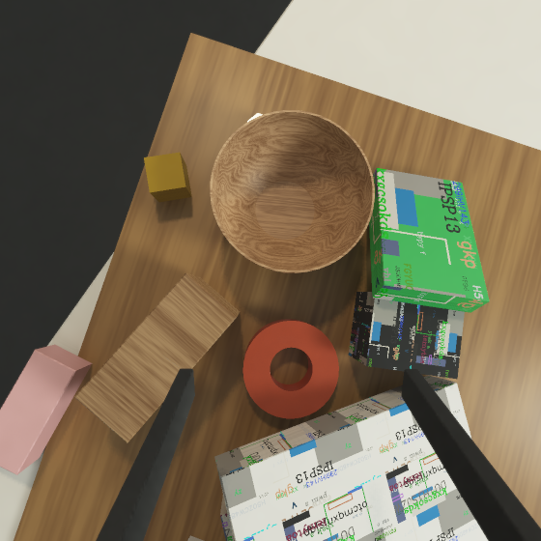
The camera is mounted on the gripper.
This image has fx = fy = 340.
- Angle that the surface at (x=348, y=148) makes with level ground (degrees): 84
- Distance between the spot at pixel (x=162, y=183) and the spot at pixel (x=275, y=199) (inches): 3
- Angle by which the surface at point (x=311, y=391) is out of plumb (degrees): 90
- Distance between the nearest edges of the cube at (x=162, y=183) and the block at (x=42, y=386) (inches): 5
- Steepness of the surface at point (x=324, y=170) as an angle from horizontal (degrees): 50
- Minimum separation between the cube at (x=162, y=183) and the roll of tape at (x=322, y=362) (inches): 5
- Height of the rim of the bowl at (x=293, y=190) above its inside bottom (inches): 2
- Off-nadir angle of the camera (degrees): 5
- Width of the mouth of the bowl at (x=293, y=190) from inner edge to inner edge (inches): 4
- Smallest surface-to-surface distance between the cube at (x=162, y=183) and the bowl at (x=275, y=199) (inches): 1
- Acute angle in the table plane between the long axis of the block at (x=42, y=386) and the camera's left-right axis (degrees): 62
